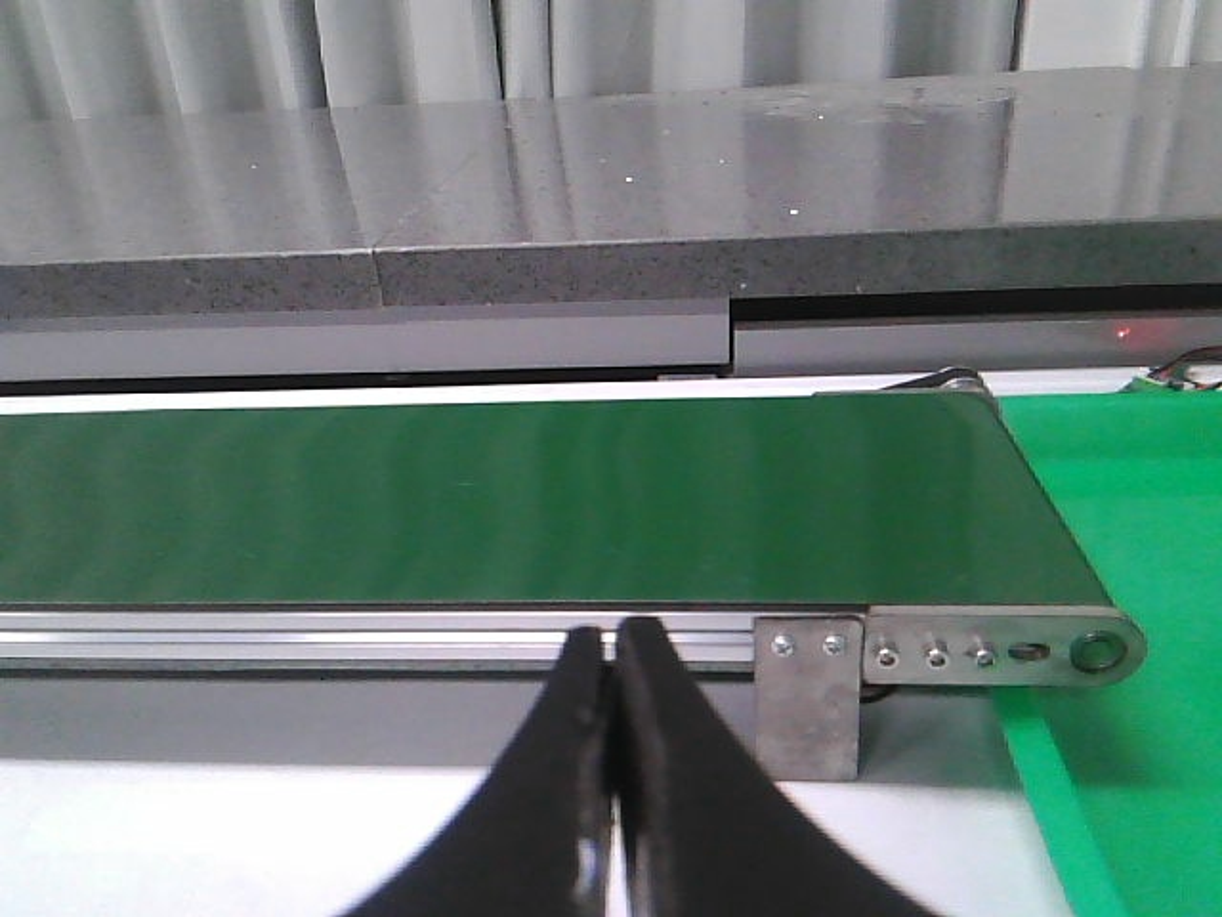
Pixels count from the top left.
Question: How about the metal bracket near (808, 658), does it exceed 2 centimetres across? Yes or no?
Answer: yes

